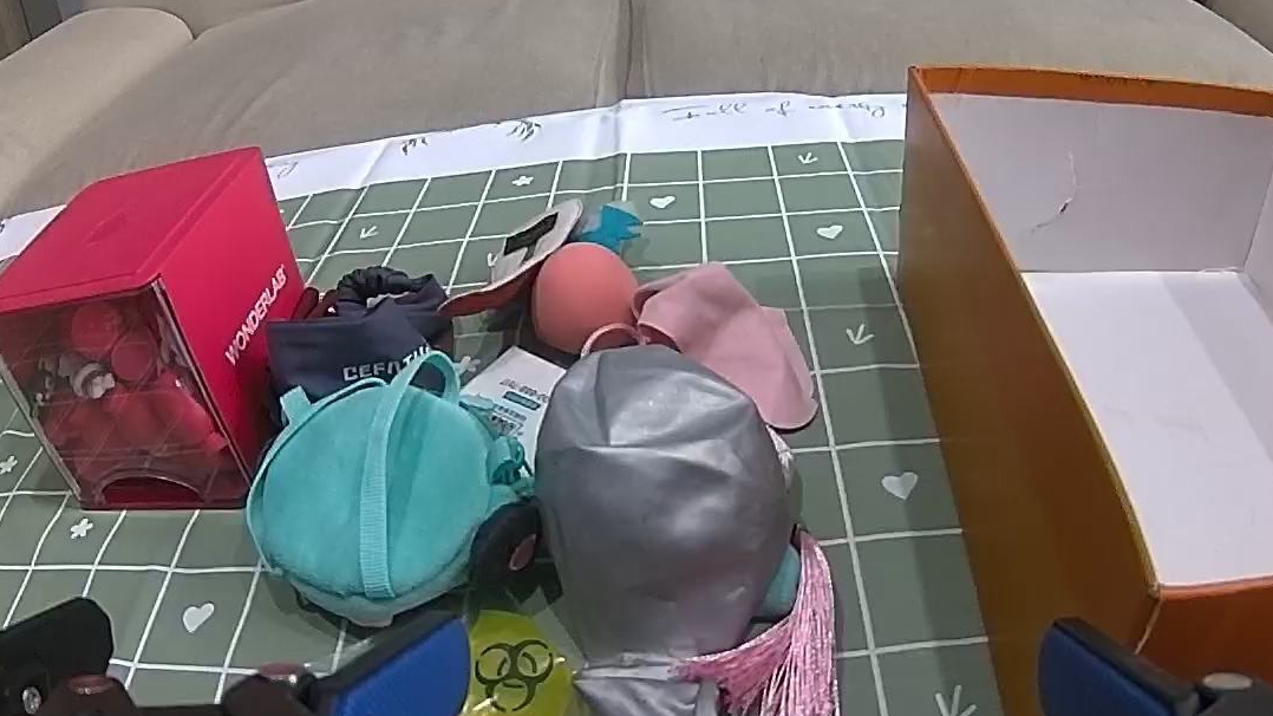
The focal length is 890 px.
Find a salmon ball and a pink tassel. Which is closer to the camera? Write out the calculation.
Salmon ball: pixel (582, 297), depth ≈ 38.5 cm
Pink tassel: pixel (801, 657), depth ≈ 27.2 cm
Depths: 27.2 < 38.5
Answer: pink tassel
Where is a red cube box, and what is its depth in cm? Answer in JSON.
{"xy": [145, 338], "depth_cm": 29.0}
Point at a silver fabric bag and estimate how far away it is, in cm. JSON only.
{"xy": [665, 498], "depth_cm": 26.5}
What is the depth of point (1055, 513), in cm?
21.8
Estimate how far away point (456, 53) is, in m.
0.775
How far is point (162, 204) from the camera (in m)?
0.313
